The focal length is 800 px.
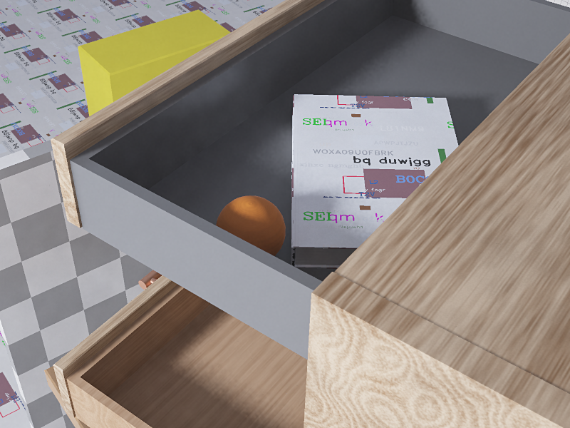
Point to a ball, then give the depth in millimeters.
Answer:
(254, 222), 469 millimeters

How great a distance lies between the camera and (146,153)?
534 millimetres

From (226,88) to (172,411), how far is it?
0.312 m

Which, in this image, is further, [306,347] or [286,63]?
[286,63]

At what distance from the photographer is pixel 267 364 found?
76.7 cm

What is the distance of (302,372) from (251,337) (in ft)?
0.213

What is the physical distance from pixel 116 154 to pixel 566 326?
0.292 m

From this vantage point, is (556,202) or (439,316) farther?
(556,202)

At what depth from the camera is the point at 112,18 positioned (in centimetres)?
310.8

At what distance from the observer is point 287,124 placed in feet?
2.018

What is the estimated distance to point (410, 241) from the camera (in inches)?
15.43

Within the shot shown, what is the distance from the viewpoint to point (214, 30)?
204.3 cm

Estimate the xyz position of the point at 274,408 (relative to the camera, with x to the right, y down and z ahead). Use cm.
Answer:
(-0.9, 17.7, 72.9)

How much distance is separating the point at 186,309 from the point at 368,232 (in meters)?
0.340

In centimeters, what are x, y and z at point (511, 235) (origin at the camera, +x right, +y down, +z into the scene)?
(11.2, 1.0, 39.7)

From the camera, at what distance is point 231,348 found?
782 millimetres

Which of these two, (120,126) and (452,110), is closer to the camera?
(120,126)

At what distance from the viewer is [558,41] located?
0.671 m
